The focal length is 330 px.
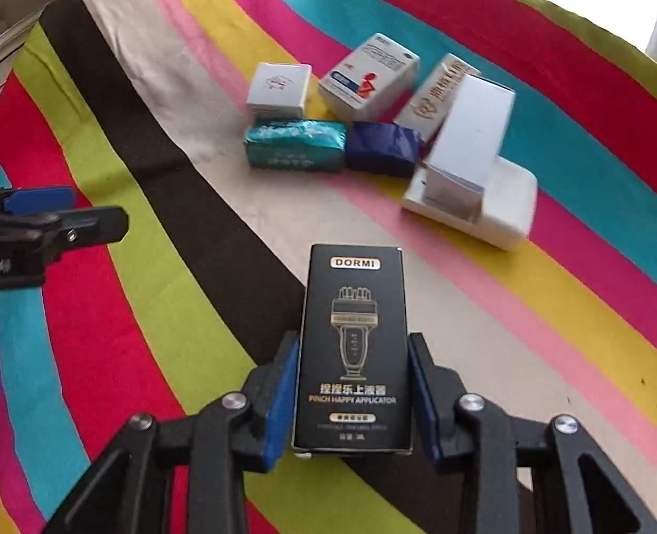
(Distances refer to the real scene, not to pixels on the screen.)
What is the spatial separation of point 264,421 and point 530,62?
0.277 m

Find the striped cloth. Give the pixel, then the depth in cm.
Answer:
[614, 297], 14.6 cm

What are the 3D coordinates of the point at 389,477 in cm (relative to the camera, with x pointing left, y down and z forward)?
(-2.2, 8.3, 10.7)

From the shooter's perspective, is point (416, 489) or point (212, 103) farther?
point (212, 103)

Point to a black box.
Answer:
[353,344]

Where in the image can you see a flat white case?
[503,212]

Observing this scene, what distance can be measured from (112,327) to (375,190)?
17.5 centimetres

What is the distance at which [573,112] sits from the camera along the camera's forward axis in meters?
0.167

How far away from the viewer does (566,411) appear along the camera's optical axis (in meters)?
0.115

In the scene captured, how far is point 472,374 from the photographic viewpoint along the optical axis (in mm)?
131

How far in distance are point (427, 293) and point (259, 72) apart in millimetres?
183

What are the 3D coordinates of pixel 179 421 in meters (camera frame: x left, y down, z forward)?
(0.042, 0.042, 0.076)

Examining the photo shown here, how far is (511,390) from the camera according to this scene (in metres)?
0.125

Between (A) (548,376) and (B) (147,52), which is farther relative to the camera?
(B) (147,52)

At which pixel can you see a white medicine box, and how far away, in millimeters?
(369, 77), 190 millimeters

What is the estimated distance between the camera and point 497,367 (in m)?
0.132

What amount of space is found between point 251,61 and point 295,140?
0.116m

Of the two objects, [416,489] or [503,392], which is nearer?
[416,489]

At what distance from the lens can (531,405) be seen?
11.9 centimetres

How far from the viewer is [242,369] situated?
5.26 inches

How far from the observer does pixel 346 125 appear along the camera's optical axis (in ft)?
0.657

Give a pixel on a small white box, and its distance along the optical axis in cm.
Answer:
(279, 88), 19.2 cm

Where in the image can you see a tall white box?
(474, 138)
